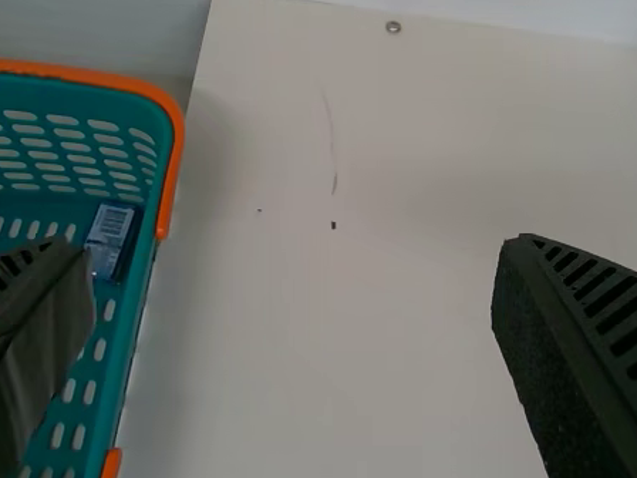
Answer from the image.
| estimated depth of the spot at column 71, row 457 (inches) | 19 |
| distance to the spot at column 100, row 475 minus distance to the spot at column 593, row 389 (inches) | 9 |
| distance between the spot at column 593, row 389 and the spot at column 100, row 475 (inches) | 11 |
| the spot at column 70, row 258 range from camera (inches) | 4 |
